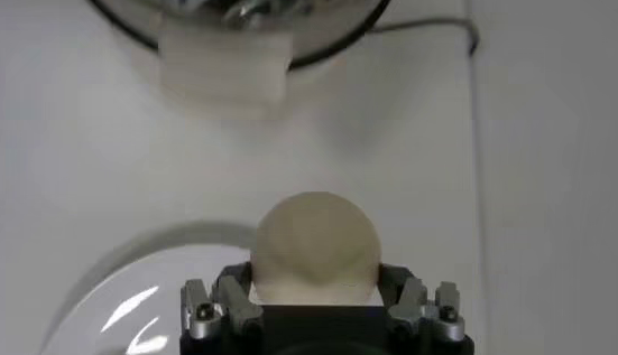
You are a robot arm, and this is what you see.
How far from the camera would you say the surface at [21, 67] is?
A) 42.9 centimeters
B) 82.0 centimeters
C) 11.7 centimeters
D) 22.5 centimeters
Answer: A) 42.9 centimeters
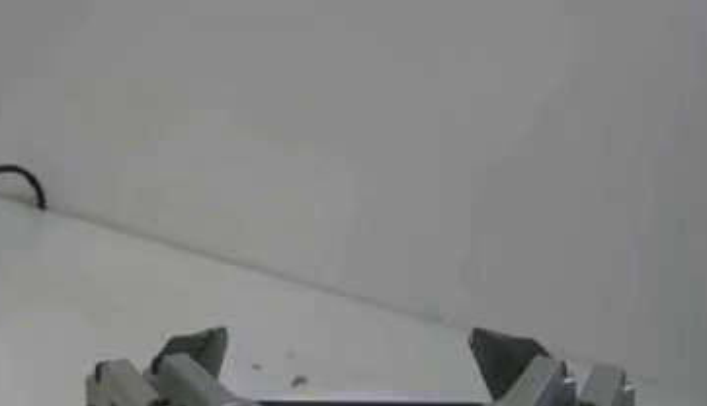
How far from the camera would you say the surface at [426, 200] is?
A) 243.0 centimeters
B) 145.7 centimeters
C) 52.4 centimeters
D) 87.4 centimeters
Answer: C) 52.4 centimeters
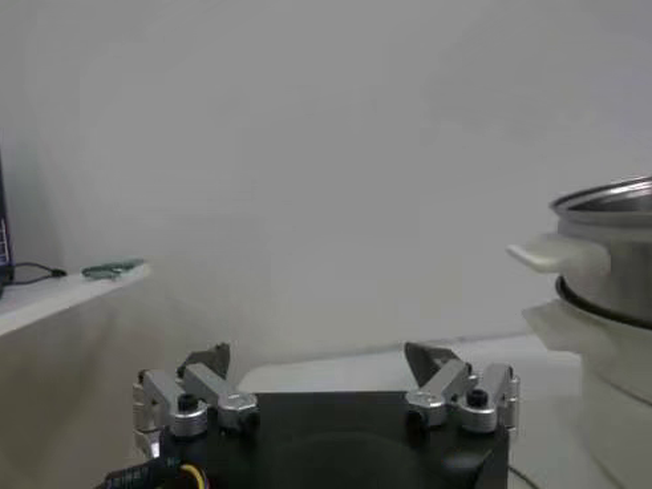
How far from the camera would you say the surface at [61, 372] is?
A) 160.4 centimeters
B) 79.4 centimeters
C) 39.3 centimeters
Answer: B) 79.4 centimeters
